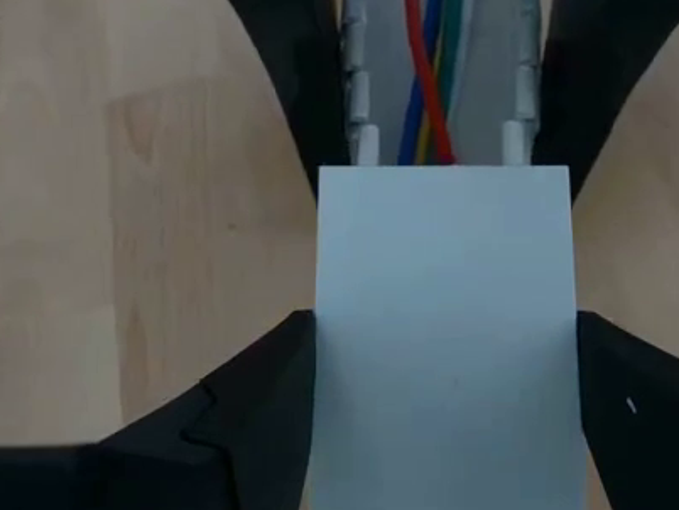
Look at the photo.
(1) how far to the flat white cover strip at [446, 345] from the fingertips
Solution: around 1.0 centimetres
